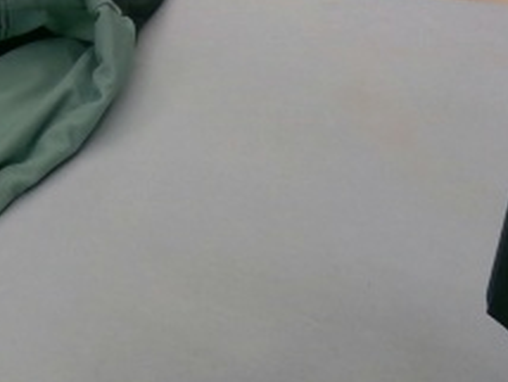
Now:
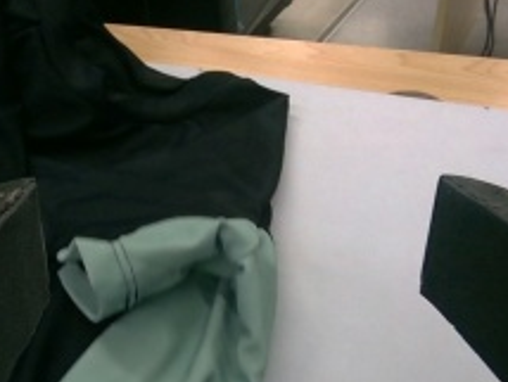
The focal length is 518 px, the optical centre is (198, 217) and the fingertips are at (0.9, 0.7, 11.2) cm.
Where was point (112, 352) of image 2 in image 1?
out of view
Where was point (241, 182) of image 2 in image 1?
[118, 0]
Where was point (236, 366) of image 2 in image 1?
[91, 86]
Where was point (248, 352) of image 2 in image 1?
[100, 73]
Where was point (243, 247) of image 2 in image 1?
out of view
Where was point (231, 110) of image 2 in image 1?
out of view
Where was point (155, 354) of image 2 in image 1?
[26, 83]
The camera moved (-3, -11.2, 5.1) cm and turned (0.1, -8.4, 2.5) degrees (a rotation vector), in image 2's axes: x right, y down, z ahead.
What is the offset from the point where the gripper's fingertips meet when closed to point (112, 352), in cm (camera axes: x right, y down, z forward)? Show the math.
Match in image 1: out of view, so can't triangulate
Depth ~ 19.7 cm
Right of the camera = (x - centre x) * depth / focal length = (112 - 198) * 19.7 / 518 = -3.3 cm
Down from the camera = (y - centre y) * depth / focal length = (352 - 217) * 19.7 / 518 = 5.1 cm
Offset = (right, down, depth) - fingertips = (-3.3, 5.1, 19.7) - (0.9, 0.7, 11.2) = (-4.2, 4.4, 8.5) cm
Would the fingertips close on that exact spot? no
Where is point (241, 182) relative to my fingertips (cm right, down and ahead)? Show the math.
Match in image 1: (118, 0)
Lens distortion: small
Without the rotation = (118, 0) rotated by (-0.1, 8.4, -2.5) degrees = (185, 6)
Disparity in y = 6 - 182 = -176 px
Pixels from centre = 6 - 217 = -211 px
Depth = (focal length * move down - pixels from centre * move ahead) / disparity = (518 * (-11.2) - (-211) * 5.1) / (-176) = (-5801.6 - (-1076.1)) / (-176) = -4725.5 / (-176) = 26.8 cm
Right of the camera = (x - centre x) * depth / focal length = (241 - 198) * 26.8 / 518 = 2.2 cm
Down from the camera = (y - centre y) * depth / focal length = (182 - 217) * 26.8 / 518 = -1.8 cm
Offset = (right, down, depth) - fingertips = (2.2, -1.8, 26.8) - (0.9, 0.7, 11.2) = (1.3, -2.5, 15.6) cm
Would the fingertips close on that exact spot? no
